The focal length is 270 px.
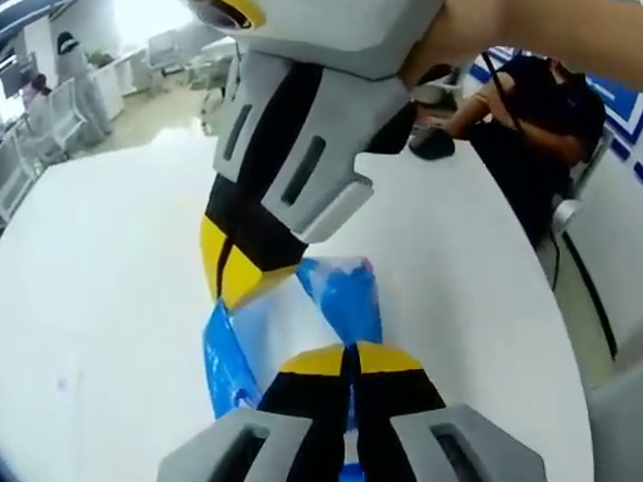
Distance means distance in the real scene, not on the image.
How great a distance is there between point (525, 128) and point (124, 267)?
3.406 ft

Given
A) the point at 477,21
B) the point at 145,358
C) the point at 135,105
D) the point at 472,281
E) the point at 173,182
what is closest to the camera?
the point at 477,21

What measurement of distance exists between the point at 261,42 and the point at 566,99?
1.04 m

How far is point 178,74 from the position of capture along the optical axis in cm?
315.0

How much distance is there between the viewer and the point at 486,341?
0.22 metres

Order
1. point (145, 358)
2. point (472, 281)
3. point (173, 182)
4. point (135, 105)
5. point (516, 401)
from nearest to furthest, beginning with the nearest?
point (516, 401) → point (145, 358) → point (472, 281) → point (173, 182) → point (135, 105)

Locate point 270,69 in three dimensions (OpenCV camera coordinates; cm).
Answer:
(-2.4, -7.2, 9.8)

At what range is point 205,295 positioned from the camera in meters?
0.26

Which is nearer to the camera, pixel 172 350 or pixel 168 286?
pixel 172 350

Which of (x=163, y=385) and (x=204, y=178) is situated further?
(x=204, y=178)

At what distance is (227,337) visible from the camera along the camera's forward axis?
0.12 meters

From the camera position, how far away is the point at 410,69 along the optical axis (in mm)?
77

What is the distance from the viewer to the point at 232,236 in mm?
116

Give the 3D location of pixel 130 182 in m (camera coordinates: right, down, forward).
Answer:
(-0.354, -0.097, 0.396)

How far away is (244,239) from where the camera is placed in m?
0.11

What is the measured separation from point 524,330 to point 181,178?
51.8 centimetres

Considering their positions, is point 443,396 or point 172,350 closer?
point 443,396

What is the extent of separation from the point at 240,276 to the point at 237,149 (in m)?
0.06

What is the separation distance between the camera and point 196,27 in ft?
8.93

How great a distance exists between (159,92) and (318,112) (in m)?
4.38

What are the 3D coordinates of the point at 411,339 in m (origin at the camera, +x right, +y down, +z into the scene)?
(0.082, 0.093, 0.231)

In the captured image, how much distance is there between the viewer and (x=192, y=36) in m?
2.80

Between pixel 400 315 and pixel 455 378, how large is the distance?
0.273 ft
